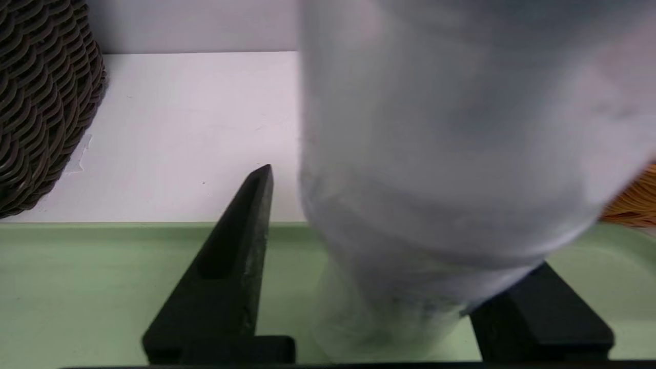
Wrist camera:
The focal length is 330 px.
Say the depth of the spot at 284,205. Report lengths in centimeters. 18 centimeters
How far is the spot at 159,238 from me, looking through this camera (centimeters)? 16 centimeters
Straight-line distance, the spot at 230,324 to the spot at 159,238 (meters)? 0.11 meters
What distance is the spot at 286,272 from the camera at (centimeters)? 15 centimeters
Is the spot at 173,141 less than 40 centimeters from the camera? yes
